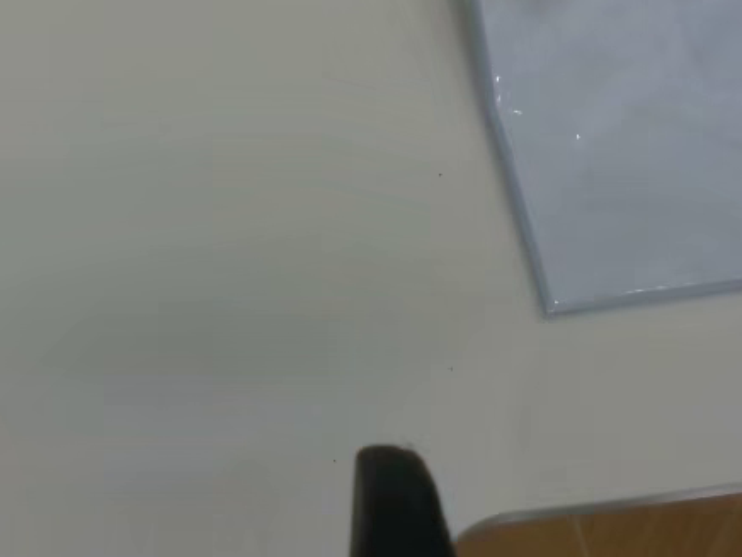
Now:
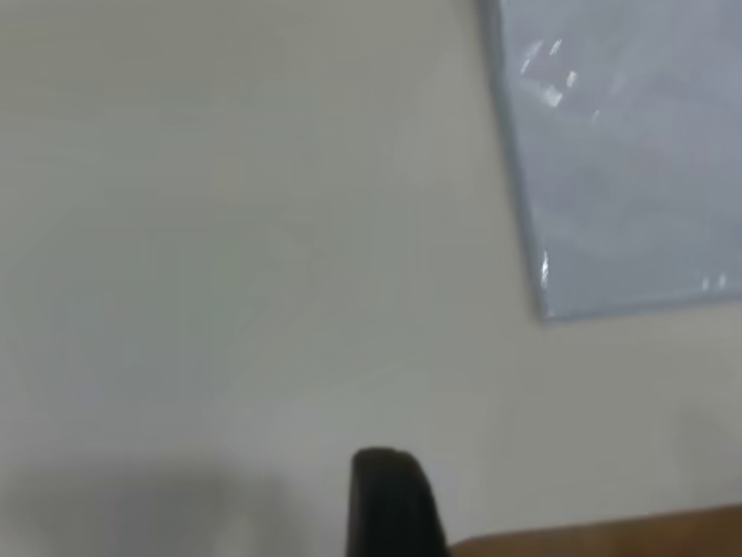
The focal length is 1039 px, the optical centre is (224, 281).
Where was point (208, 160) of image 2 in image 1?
[231, 183]
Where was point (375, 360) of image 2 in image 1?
[390, 351]
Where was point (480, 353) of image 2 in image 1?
[491, 345]
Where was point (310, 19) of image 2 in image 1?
[320, 70]
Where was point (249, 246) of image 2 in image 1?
[269, 253]
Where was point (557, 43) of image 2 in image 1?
[542, 83]
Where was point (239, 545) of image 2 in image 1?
[263, 523]
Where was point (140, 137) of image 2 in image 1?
[170, 165]
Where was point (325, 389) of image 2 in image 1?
[344, 377]
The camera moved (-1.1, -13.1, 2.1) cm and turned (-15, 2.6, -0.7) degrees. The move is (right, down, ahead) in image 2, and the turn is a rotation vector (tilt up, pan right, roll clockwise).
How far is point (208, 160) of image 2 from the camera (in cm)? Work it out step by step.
In image 1: (231, 183)
Lens distortion: small
Without the rotation = (231, 183) rotated by (15, -2.6, 0.7) degrees = (186, -106)
Disparity in y = -106 − 160 = -266 px
Pixels from centre = -106 − 281 = -387 px
Depth = (focal length × move down − pixels from centre × move ahead) / disparity = (1039 × (-13.1) − (-387) × 2.1) / (-266) = (-13610.9 − (-812.7)) / (-266) = -12798.2 / (-266) = 48.1 cm
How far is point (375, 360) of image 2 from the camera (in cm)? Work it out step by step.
In image 1: (390, 351)
Lens distortion: small
Without the rotation = (390, 351) rotated by (15, -2.6, 0.7) degrees = (345, 78)
Disparity in y = 78 − 360 = -282 px
Pixels from centre = 78 − 281 = -203 px
Depth = (focal length × move down − pixels from centre × move ahead) / disparity = (1039 × (-13.1) − (-203) × 2.1) / (-282) = (-13610.9 − (-426.3)) / (-282) = -13184.6 / (-282) = 46.8 cm
